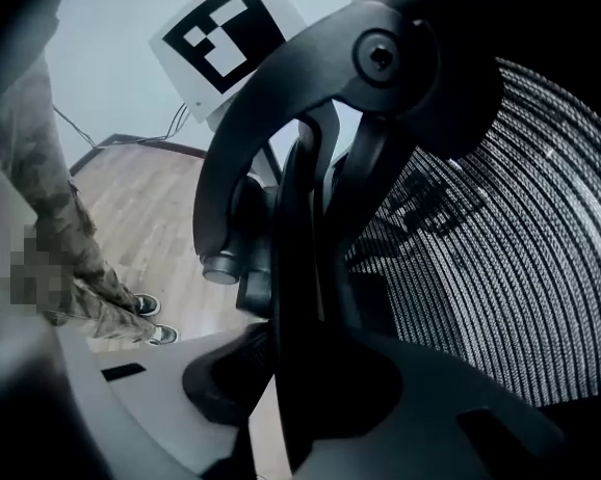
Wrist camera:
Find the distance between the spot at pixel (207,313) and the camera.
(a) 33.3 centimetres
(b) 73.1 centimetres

b

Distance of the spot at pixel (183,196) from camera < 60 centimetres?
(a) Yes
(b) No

b

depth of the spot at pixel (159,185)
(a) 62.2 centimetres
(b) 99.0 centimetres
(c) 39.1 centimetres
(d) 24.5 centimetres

b

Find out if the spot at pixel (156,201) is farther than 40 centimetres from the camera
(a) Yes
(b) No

a

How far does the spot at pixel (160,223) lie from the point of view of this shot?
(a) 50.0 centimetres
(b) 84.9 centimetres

b

